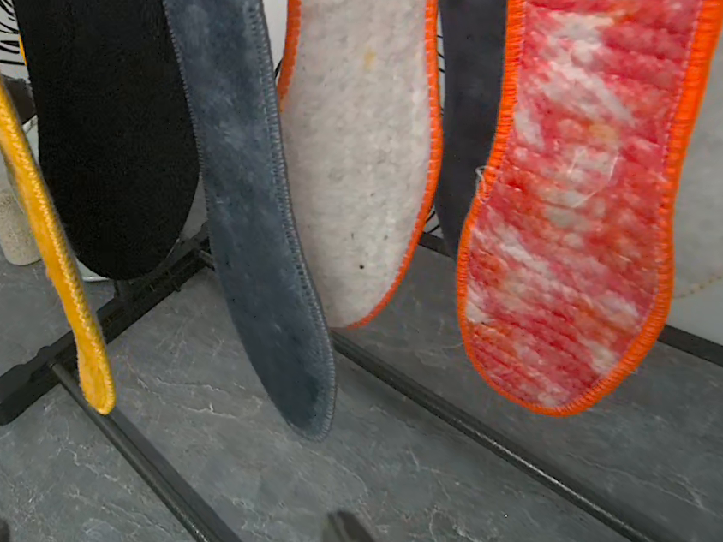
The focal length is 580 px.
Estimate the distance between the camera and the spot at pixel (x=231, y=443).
464 millimeters
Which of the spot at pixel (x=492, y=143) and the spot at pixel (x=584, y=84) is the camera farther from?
the spot at pixel (x=492, y=143)
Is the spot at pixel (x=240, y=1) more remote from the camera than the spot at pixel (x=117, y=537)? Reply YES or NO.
NO
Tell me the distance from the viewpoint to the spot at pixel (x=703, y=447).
495 millimeters
